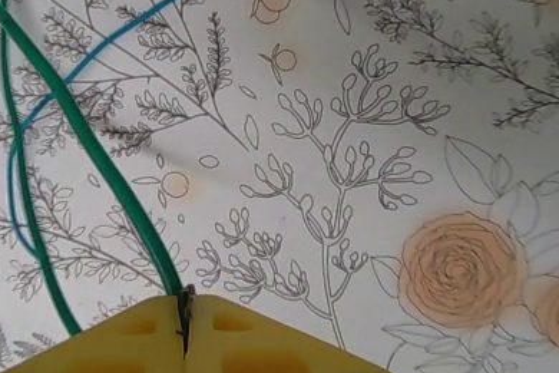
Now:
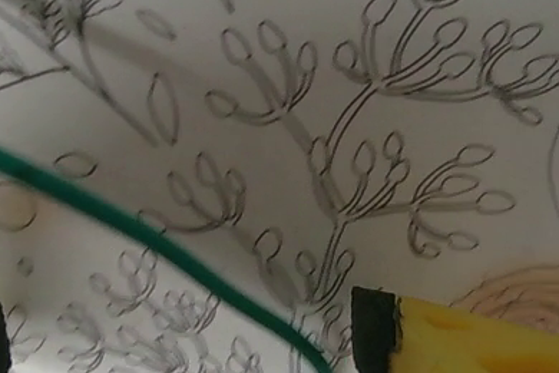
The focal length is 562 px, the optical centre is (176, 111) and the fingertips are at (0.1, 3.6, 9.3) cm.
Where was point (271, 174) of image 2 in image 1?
[305, 164]
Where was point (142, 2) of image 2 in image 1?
[241, 82]
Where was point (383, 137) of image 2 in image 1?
[358, 143]
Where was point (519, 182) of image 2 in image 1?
[432, 166]
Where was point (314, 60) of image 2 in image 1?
[321, 107]
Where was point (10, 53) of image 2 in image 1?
[180, 107]
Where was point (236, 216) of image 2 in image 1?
[289, 187]
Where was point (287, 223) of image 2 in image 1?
[315, 190]
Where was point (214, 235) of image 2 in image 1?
[278, 198]
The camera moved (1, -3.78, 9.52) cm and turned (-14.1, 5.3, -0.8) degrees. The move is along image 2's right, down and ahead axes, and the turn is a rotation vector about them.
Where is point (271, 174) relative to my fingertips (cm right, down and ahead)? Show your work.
Same point in image 1: (305, 164)
Lens distortion: small
Without the rotation = (305, 164) rotated by (14.1, -5.3, 0.8) degrees = (252, 26)
Parallax in y = 26 - 174 = -148 px
Pixels from centre = 26 - 111 = -85 px
Depth = (focal length × move down - pixels from centre × move ahead) / parallax = (562 × (-3.78) - (-85) × 9.52) / (-148) = (-2124.36 - (-809.2)) / (-148) = -1315.16 / (-148) = 8.9 cm
Right of the camera = (x - centre x) × depth / focal length = (271 - 176) × 8.9 / 562 = 1.5 cm
Down from the camera = (y - centre y) × depth / focal length = (174 - 111) × 8.9 / 562 = 1.0 cm
From the fingertips = (right, down, depth) - fingertips = (1.5, 1.0, 8.9) - (0.1, 3.6, 9.3) = (1.4, -2.6, -0.4) cm
Between the fingers? no
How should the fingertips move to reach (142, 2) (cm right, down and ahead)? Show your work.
Same point in image 1: (241, 82)
Lens distortion: small
Without the rotation = (241, 82) rotated by (14.1, -5.3, 0.8) degrees = (192, -60)
Parallax in y = -60 - 2 = -62 px
Pixels from centre = -60 - 111 = -171 px
Depth = (focal length × move down - pixels from centre × move ahead) / parallax = (562 × (-3.78) - (-171) × 9.52) / (-62) = (-2124.36 - (-1627.92)) / (-62) = -496.44 / (-62) = 8.0 cm
Right of the camera = (x - centre x) × depth / focal length = (142 - 176) × 8.0 / 562 = -0.5 cm
Down from the camera = (y - centre y) × depth / focal length = (2 - 111) × 8.0 / 562 = -1.6 cm
From the fingertips = (right, down, depth) - fingertips = (-0.5, -1.6, 8.0) - (0.1, 3.6, 9.3) = (-0.6, -5.2, -1.3) cm
Between the fingers? no
